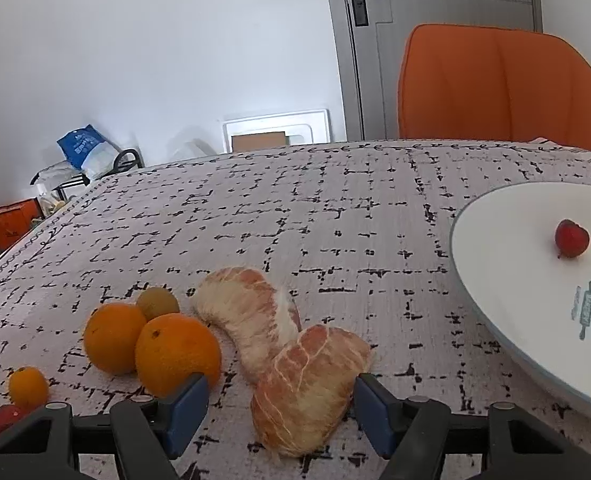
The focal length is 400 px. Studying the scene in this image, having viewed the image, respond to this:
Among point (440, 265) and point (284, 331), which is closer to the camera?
point (284, 331)

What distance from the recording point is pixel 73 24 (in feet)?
5.023

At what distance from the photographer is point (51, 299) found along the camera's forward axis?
257 millimetres

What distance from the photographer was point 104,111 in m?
1.758

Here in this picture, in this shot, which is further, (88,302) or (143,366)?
(88,302)

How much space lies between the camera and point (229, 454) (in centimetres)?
14.2

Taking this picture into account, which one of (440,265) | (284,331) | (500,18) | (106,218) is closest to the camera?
(284,331)

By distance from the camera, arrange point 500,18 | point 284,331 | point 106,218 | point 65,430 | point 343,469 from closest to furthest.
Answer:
point 65,430
point 343,469
point 284,331
point 106,218
point 500,18

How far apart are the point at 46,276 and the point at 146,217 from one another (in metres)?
0.112

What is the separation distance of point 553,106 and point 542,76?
0.204ft

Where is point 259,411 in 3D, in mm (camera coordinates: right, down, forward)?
(-13, 64, 139)

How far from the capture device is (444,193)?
1.033 ft

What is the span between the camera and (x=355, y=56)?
1.479m

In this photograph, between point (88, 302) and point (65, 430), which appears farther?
point (88, 302)

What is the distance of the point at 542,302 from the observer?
0.604ft

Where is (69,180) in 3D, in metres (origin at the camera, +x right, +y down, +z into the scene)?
(-1.137, -0.333, 1.769)

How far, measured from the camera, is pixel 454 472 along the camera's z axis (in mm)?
114

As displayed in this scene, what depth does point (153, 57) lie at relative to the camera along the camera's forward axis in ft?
5.243

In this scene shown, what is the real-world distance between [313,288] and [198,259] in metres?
0.088

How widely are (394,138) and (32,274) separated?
5.076 feet

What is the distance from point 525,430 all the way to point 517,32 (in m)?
0.830

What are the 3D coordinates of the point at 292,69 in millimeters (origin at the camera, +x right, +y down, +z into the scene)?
(-6, -719, 1559)

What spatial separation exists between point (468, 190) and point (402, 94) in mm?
352
